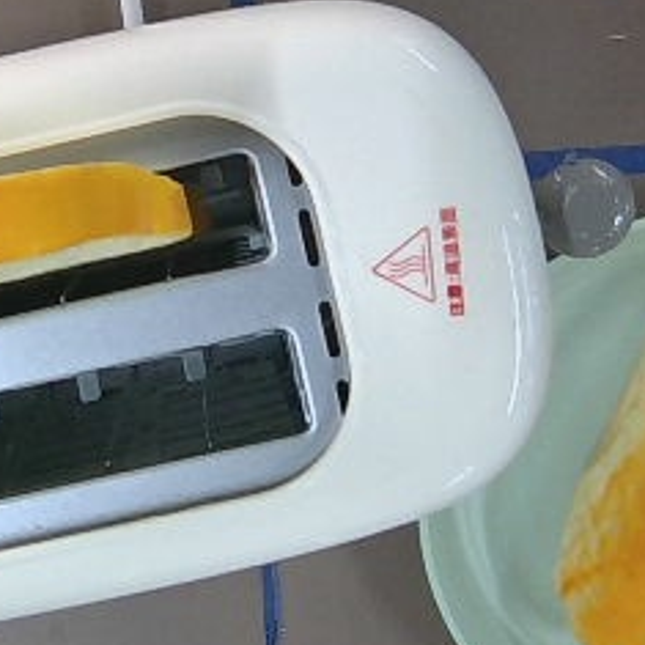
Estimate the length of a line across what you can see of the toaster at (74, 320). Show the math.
Real span ≈ 12.9 cm
Endpoints: (14, 57), (137, 589)
Span in pixels = √((137 − 14)² + (589 − 57)²) = 546 px
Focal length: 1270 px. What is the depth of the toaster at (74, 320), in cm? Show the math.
Depth = focal length × real span ÷ span in pixels = 1270 × 12.9 ÷ 546 = 30.0 cm
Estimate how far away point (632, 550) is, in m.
0.417
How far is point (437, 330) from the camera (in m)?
0.288
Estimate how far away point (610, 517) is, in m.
0.421
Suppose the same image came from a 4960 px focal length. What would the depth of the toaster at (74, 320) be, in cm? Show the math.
Depth = focal length × real span ÷ span in pixels = 4960 × 12.9 ÷ 546 = 117.2 cm
